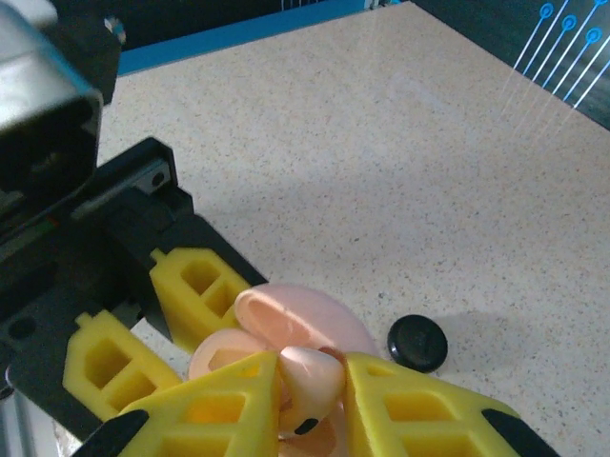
The spot at (x=337, y=109) — depth? Answer in millimeters. Format: JSON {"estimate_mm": 504}
The spot at (x=534, y=72) — depth? Answer in millimeters. Format: JSON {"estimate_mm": 559}
The spot at (x=338, y=291) — depth? Answer in millimeters. Format: JSON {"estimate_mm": 349}
